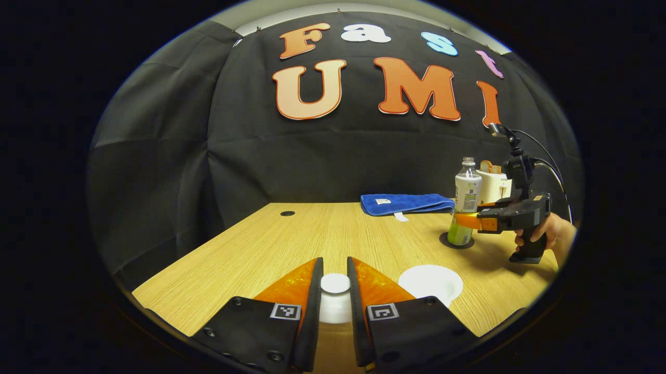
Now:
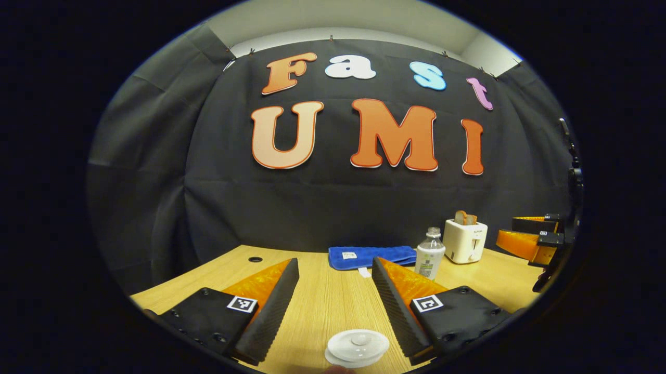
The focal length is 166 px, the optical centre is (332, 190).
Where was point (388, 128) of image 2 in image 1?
[411, 81]
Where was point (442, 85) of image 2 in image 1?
[454, 52]
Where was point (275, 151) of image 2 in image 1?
[302, 104]
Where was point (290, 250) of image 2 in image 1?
[321, 202]
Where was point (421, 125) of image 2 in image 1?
[441, 81]
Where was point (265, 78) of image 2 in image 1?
[280, 46]
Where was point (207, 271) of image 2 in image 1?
[237, 231]
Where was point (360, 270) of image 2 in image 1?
[396, 215]
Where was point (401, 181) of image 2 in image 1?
[428, 128]
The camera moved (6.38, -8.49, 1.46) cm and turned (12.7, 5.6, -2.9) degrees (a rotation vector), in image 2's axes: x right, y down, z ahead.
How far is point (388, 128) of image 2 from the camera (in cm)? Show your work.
Match in image 1: (411, 81)
Lens distortion: too large to triangulate
Depth: about 58.5 cm
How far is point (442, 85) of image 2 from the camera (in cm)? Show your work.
Match in image 1: (454, 52)
Lens distortion: too large to triangulate
Depth: about 55.1 cm
